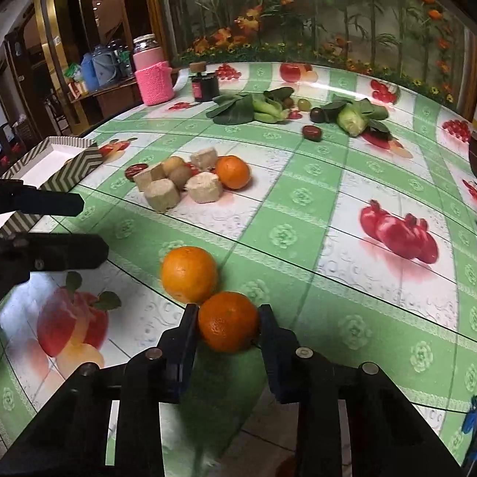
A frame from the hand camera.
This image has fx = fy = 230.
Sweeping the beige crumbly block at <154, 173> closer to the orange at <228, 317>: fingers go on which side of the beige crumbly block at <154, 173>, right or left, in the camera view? left
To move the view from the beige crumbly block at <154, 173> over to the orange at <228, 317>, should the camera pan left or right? right
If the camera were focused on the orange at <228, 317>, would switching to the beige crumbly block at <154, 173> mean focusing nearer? no
